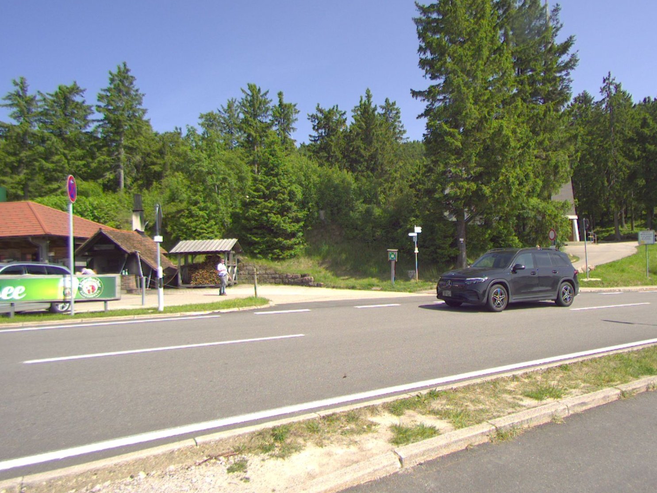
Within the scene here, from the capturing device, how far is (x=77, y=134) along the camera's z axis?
194 ft

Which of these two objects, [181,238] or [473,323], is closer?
[473,323]

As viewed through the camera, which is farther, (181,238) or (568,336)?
(181,238)

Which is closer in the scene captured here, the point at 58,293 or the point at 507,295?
the point at 58,293

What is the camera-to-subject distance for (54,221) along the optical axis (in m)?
27.8

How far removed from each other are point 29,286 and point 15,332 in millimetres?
2450

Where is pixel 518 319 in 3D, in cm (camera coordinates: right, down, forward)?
(406, 150, 903)

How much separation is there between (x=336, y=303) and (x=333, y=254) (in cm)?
1702

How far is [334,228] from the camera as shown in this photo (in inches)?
1227

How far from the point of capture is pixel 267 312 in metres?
10.4

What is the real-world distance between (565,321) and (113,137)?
61.5 m

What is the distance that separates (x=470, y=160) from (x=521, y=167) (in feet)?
17.4

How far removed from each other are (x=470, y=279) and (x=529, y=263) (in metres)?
1.74

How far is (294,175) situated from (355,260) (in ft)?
29.6

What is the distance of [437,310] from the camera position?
10640mm

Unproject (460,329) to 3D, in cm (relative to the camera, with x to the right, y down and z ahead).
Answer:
(250, 149, 804)

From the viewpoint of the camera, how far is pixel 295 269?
2834cm

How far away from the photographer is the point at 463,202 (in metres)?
24.8

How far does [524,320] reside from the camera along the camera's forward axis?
29.6 feet

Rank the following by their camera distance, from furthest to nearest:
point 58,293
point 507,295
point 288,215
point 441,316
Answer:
point 288,215 > point 507,295 > point 58,293 > point 441,316

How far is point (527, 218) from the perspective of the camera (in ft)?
114

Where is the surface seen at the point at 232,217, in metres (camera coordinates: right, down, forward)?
(-7.13, -2.02, 32.95)

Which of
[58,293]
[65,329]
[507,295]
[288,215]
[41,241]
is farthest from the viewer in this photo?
[288,215]
